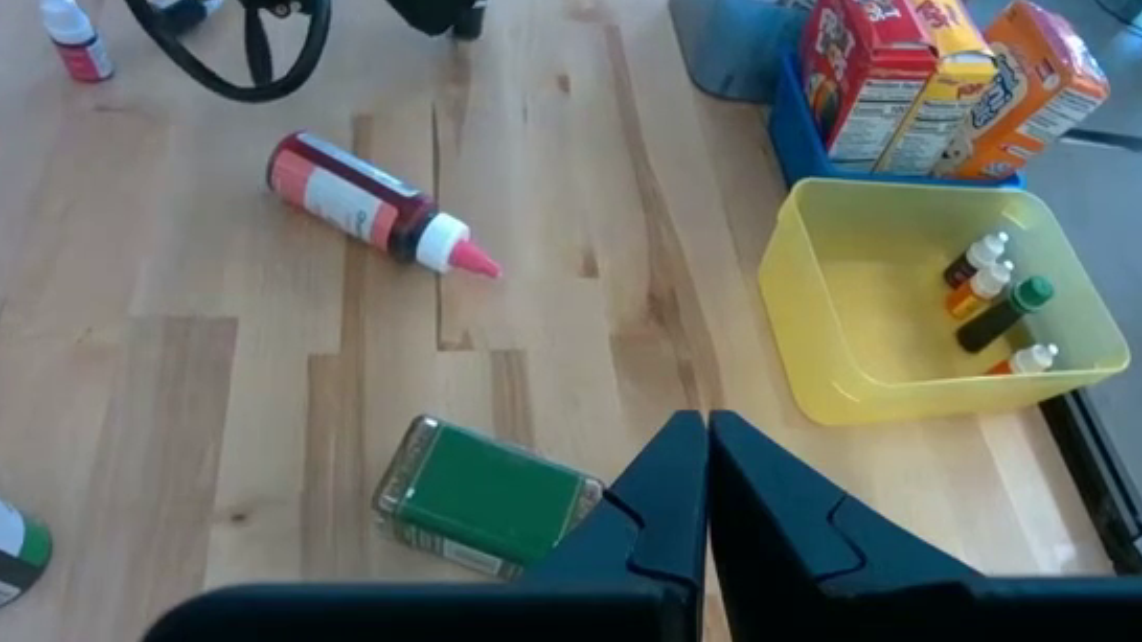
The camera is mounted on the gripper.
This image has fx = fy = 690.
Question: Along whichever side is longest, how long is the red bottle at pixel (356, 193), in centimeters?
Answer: Roughly 11.9cm.

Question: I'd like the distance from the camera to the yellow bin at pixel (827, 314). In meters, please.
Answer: Roughly 0.331m.

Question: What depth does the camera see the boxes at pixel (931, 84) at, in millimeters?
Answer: Roughly 367mm.

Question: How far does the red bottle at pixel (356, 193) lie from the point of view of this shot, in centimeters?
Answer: Roughly 32.3cm.

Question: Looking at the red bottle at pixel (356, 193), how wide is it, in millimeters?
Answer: Roughly 33mm.

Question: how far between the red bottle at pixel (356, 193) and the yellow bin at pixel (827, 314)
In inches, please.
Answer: Roughly 9.2in.

